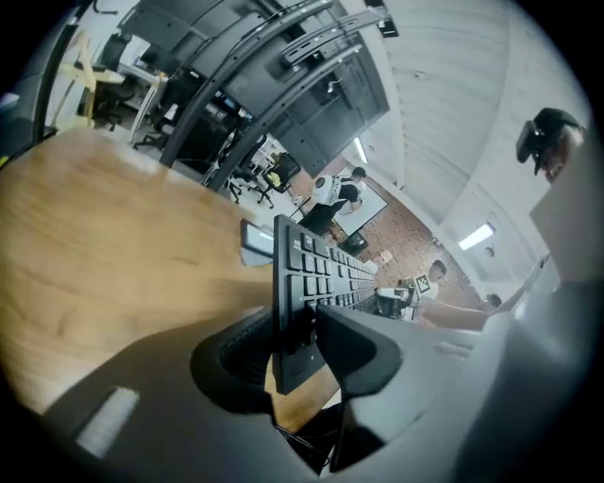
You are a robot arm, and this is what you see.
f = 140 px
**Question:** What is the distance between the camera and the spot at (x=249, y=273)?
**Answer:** ~0.322 meters

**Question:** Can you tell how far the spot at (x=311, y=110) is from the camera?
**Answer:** ~0.498 meters

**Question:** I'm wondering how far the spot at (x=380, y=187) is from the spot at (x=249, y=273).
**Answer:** ~4.408 meters

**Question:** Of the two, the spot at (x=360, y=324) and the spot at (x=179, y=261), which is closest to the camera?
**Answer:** the spot at (x=360, y=324)

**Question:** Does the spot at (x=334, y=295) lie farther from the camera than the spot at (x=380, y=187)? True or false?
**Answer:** false

